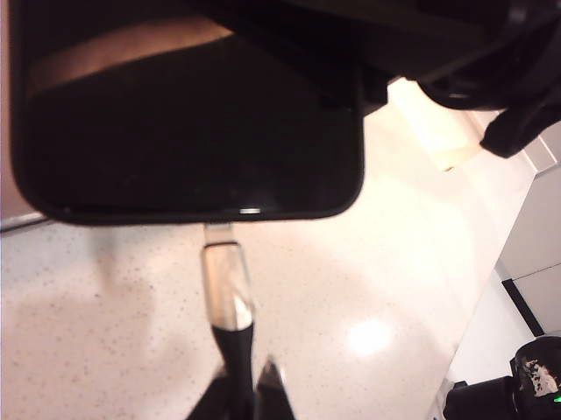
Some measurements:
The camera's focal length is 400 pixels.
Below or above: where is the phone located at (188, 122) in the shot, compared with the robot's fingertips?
above
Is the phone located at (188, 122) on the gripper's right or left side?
left
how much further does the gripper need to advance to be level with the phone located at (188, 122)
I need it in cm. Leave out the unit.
2.2
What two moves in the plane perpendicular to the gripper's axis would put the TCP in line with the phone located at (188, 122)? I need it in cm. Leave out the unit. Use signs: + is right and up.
(-1.3, 5.4)
